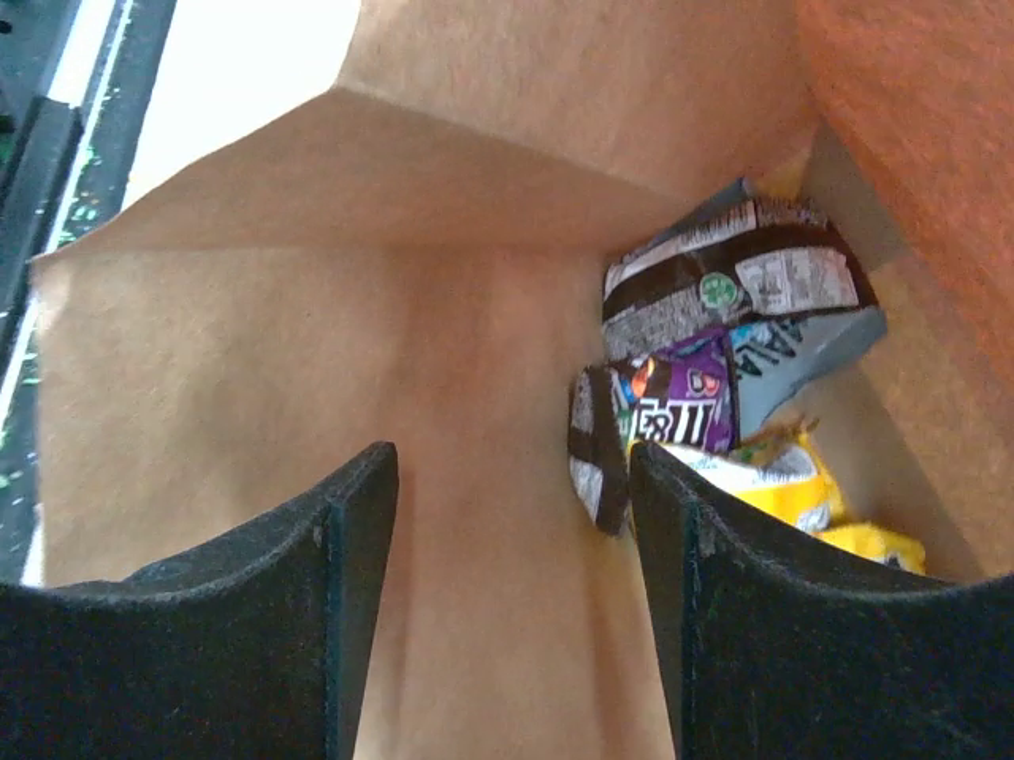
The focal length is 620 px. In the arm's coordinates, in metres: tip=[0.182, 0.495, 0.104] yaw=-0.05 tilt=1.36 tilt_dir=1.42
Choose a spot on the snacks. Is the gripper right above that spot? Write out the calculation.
Snacks: at (713, 395)
Spot straight below the gripper: (443, 507)
Error right in the picture ≈ 0.123 m
Error up in the picture ≈ 0.065 m
Picture right, in the arm's axes = (cos(yaw), sin(yaw)) = (cos(-0.05), sin(-0.05)) = (0.999, -0.050)
Picture up, in the arm's axes = (-sin(yaw), cos(yaw)) = (0.050, 0.999)
Move = error right · picture right + error up · picture up = 0.123 · (0.999, -0.050) + 0.065 · (0.050, 0.999) = (0.126, 0.059) m
Target = tip + move = (0.182, 0.495) + (0.126, 0.059) = (0.308, 0.554) m
Distance to move = √(0.126² + 0.059²) = 0.139 m
Lined up (within 0.02 m)? 0.139 ≥ 0.02, so no
